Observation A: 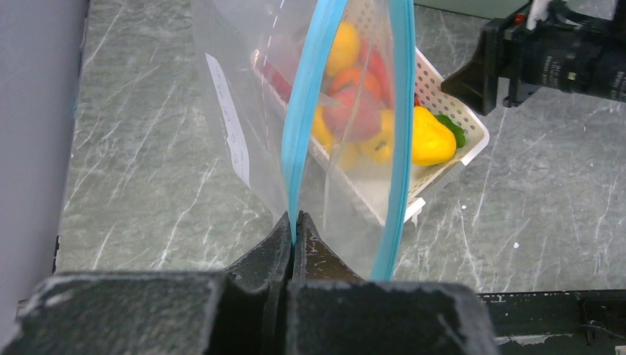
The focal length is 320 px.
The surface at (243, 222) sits 46 centimetres from the camera.
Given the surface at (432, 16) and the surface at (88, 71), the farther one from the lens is the surface at (432, 16).
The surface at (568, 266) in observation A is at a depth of 52 centimetres.
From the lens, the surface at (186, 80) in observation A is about 48 centimetres away.
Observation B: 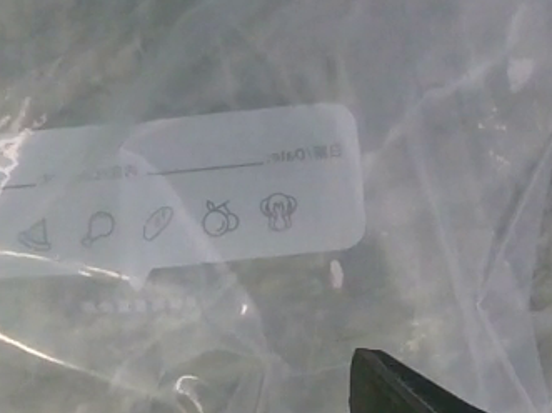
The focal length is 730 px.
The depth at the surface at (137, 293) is 20 centimetres.
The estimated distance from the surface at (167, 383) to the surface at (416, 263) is 8 centimetres.
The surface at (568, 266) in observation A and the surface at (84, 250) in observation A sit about 73 centimetres from each other.
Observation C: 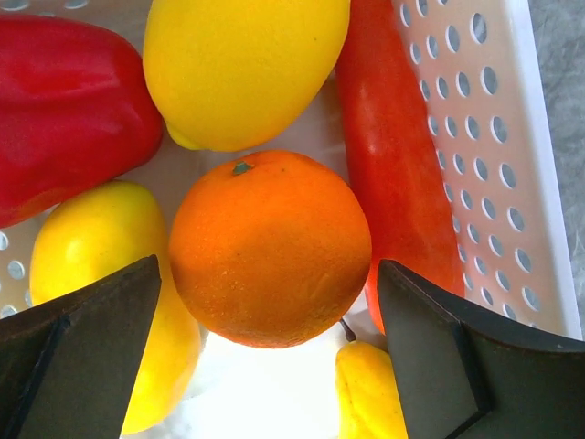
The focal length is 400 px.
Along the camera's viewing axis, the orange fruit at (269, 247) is 13 centimetres out.
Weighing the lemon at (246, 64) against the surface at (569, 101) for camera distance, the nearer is the lemon at (246, 64).
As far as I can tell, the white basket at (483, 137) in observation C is 13 centimetres from the camera.
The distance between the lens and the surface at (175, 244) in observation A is 44 centimetres.
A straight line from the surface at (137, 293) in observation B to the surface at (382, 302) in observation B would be 7 centimetres long.
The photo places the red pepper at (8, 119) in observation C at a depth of 12 centimetres.
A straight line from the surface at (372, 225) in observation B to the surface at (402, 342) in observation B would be 4 centimetres long.
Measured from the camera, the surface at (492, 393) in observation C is 7 centimetres away.
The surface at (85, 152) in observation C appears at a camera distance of 13 centimetres.
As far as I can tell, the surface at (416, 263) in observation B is 21 centimetres from the camera.
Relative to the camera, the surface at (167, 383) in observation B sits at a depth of 21 centimetres.
